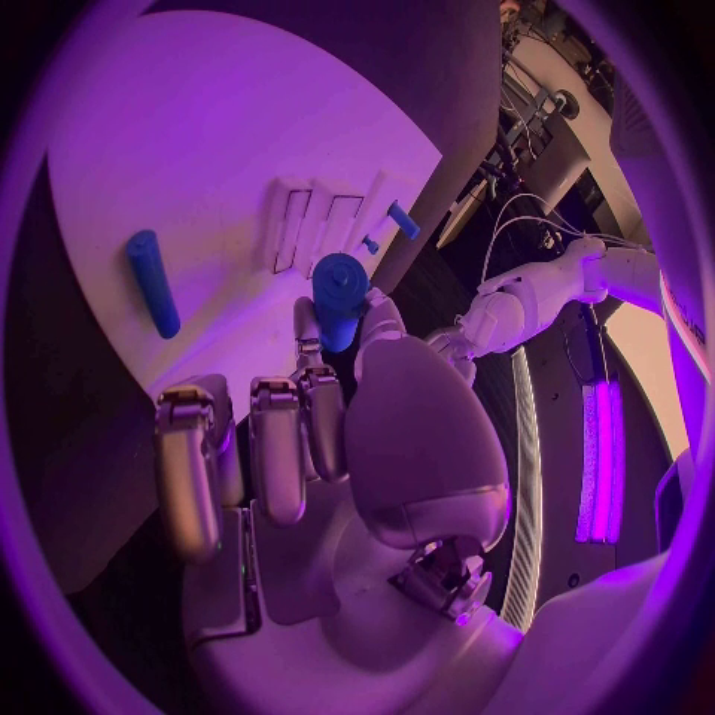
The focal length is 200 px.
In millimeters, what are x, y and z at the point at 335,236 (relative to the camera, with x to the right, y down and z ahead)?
(-14, -84, 162)

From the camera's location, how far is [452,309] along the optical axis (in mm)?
1949

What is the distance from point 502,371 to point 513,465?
41.88 inches

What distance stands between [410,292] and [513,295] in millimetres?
1407

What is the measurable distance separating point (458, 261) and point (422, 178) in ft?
8.91

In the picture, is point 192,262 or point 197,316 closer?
point 192,262

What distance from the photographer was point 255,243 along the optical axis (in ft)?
0.39

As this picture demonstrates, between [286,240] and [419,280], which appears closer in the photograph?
[286,240]

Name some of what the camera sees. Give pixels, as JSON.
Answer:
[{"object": "longer blue peg", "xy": [154, 280]}]

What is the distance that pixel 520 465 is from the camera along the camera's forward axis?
1.58 metres

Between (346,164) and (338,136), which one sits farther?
(346,164)

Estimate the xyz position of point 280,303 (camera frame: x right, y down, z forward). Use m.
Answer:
(-0.073, -0.044, 0.196)

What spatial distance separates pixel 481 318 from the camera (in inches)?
11.54

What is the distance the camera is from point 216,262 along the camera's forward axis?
102 mm

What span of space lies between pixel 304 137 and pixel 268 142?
0.94 inches

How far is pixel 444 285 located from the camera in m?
2.11

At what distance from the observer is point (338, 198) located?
123mm

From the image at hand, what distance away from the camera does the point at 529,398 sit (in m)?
1.98
